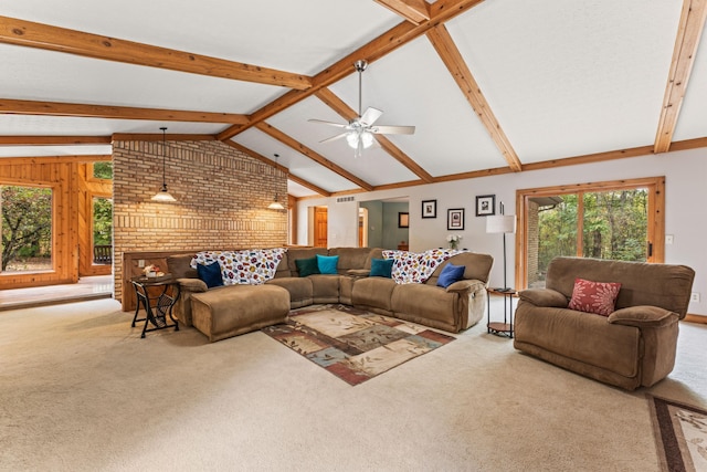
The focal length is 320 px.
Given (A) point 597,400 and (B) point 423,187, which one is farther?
(B) point 423,187

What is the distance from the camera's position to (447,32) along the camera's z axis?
10.5 feet

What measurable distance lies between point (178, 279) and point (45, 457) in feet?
8.42

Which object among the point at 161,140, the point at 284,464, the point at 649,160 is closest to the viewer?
the point at 284,464

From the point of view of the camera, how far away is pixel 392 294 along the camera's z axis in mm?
4320

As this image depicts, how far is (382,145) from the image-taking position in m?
5.84

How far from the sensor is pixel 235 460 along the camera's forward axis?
1.68m

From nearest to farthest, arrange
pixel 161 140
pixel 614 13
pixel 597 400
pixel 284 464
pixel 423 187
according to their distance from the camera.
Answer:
pixel 284 464 → pixel 597 400 → pixel 614 13 → pixel 161 140 → pixel 423 187

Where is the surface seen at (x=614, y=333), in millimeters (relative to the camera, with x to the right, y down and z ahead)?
(2002, 745, 2455)

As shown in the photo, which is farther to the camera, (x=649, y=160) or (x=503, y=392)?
(x=649, y=160)

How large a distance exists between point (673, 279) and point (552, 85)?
91.2 inches

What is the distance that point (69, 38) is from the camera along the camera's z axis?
2562 millimetres

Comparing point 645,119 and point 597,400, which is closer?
point 597,400

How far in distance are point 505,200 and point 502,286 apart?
5.27 feet

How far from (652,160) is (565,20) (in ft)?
9.66

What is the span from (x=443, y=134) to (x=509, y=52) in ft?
6.22

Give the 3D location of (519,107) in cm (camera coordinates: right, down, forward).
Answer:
(216, -167, 417)

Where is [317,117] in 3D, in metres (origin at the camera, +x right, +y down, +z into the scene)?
(-0.60, -1.96, 5.32)

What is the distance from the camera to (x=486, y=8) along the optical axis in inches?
113

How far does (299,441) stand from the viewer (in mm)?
1830

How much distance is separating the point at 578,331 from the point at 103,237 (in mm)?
9448

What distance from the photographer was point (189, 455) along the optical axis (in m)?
1.71

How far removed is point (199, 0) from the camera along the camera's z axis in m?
2.41
